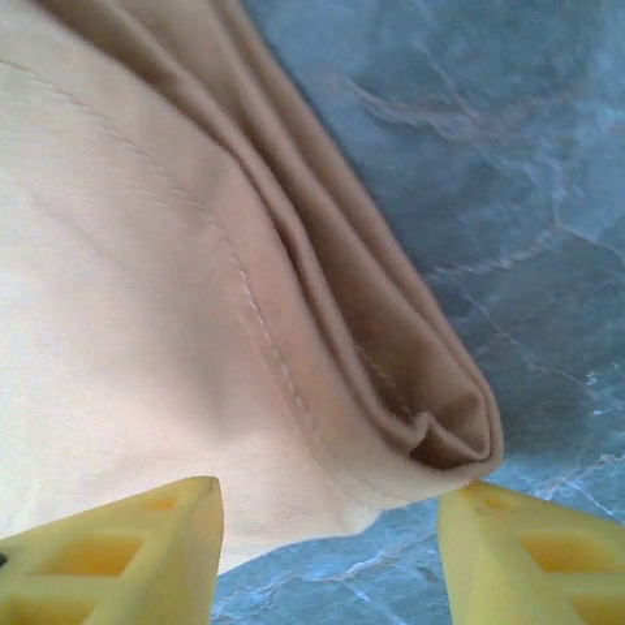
Prompt: Relative to the TCP, is the cloth at x=162, y=289 off to the right? Answer in JSON.
Response: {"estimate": false}

Prompt: Do the fingers need to come up or go down in the wrist cam's view to aim at the cloth at x=162, y=289? Answer in JSON.
Response: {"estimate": "up"}

Prompt: The cloth at x=162, y=289 — depth? In centimetres, please. Answer in JSON.
Response: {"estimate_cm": 9.7}

